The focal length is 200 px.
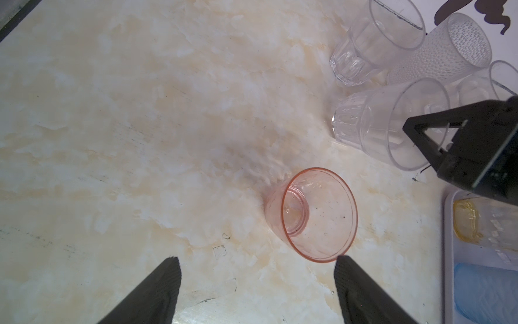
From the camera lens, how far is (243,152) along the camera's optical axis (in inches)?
9.55

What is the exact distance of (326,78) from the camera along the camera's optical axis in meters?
0.30

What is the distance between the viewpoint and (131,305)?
6.5 cm

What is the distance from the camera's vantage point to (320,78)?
299mm

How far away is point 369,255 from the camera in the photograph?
0.26 metres

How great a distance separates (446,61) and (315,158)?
20.0 cm

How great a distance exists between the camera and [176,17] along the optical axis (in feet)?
0.83

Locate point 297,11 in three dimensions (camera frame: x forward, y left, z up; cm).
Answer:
(31.4, -6.3, 22.8)

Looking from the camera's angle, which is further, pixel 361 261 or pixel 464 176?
pixel 361 261

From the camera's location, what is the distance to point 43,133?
190mm

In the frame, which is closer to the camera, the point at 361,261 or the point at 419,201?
the point at 361,261

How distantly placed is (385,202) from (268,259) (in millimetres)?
186

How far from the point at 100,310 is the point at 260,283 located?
0.491 ft

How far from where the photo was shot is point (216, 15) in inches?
10.66

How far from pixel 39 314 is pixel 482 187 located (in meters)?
0.37

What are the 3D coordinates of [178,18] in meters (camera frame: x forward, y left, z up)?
(0.254, 0.106, 0.177)

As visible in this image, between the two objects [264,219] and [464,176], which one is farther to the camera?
[264,219]
